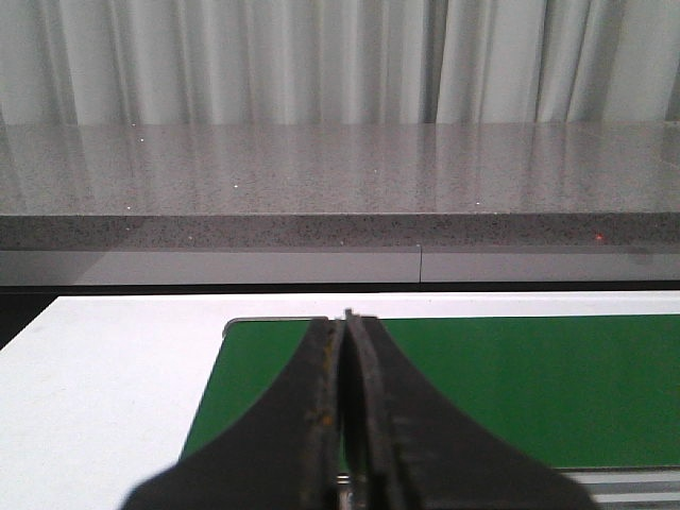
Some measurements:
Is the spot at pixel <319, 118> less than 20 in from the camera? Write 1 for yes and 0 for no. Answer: 0
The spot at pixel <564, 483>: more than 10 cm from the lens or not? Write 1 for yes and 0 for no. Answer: 0
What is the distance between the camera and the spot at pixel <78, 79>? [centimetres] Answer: Looks like 108.9 cm.
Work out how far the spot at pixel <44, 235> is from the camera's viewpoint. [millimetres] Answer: 580 mm, roughly.
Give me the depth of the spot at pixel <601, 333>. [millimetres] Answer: Depth: 381 mm.
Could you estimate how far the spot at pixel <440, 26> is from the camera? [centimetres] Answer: 107.1 cm, roughly.
